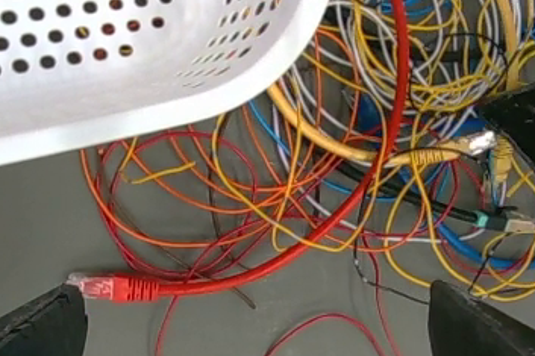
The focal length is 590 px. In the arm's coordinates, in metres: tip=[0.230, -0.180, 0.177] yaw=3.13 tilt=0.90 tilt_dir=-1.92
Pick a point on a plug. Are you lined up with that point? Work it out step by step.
Plug: at (115, 288)
Spot straight below the gripper: (137, 248)
Gap right in the picture ≈ -0.012 m
Gap up in the picture ≈ -0.019 m
Picture right, in the arm's axes = (cos(yaw), sin(yaw)) = (cos(3.13), sin(3.13)) = (-1.000, 0.012)
Picture up, in the arm's axes = (-sin(yaw), cos(yaw)) = (-0.012, -1.000)
Move = gap right · picture right + gap up · picture up = -0.012 · (-1.000, 0.012) + (-0.019) · (-0.012, -1.000) = (0.012, 0.019) m
New position = tip + move = (0.230, -0.180) + (0.012, 0.019) = (0.242, -0.161) m
Distance to move = √(0.012² + 0.019²) = 0.022 m
Lined up (within 0.02 m)? 0.022 ≥ 0.02, so no
